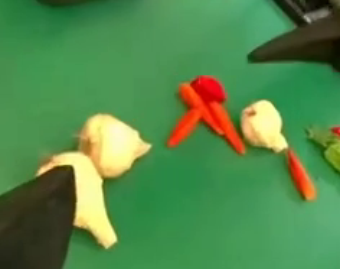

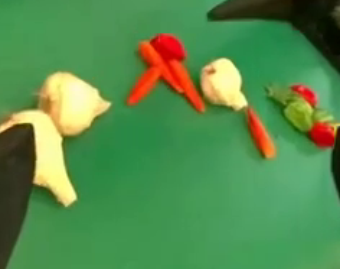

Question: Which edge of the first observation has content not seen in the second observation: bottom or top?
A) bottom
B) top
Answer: B

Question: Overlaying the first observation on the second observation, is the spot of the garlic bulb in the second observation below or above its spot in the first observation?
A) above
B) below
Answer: A

